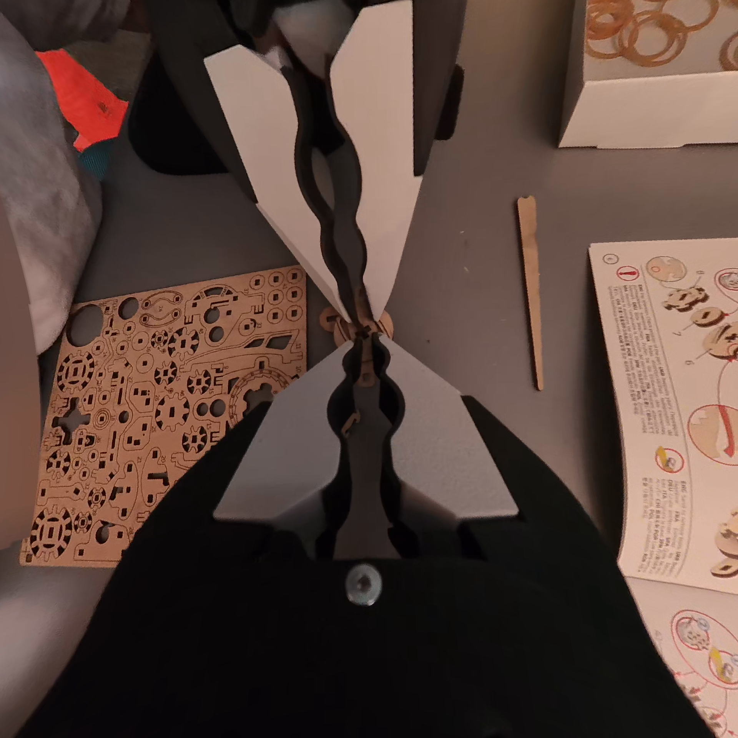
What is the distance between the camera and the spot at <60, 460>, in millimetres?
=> Looks like 192 mm.
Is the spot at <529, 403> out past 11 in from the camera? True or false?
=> False.
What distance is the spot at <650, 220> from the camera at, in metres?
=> It's about 0.153 m away.
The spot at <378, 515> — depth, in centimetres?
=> That's 14.9 cm.
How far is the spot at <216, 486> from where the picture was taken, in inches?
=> Its depth is about 2.8 in.
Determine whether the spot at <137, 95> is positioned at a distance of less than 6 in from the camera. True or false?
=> False.
